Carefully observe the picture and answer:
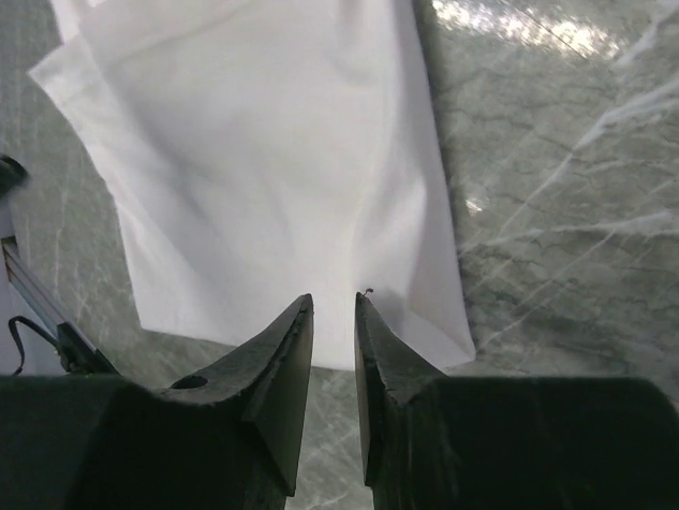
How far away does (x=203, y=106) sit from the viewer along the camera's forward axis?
0.725 feet

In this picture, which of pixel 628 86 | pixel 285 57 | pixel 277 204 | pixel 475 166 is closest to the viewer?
pixel 628 86

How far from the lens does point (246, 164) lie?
214 mm

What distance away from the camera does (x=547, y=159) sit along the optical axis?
135 mm

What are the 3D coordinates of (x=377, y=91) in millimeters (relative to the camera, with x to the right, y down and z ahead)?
(14, -62, 160)

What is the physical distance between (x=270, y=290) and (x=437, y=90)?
0.138 m

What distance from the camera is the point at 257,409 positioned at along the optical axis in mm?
74

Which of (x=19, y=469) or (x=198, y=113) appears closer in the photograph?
(x=19, y=469)

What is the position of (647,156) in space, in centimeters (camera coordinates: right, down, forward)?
(8.9, -2.8, 11.9)

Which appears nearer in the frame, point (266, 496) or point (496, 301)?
point (266, 496)

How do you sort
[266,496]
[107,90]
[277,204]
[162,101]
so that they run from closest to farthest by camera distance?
[266,496] < [277,204] < [162,101] < [107,90]

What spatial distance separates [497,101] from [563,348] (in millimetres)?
90

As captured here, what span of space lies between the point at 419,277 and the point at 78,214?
37.2cm

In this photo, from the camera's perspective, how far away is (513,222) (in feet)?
0.486

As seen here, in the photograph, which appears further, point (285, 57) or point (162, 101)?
point (162, 101)

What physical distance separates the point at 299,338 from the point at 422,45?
0.112m

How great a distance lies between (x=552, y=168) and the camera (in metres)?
0.135

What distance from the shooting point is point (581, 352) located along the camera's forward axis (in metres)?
0.145

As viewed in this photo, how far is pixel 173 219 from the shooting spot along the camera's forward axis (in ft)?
0.909

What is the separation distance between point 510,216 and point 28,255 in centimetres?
63.2

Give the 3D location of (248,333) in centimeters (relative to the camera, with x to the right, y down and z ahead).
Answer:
(-5.6, 4.8, 26.2)

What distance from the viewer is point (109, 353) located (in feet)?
1.516
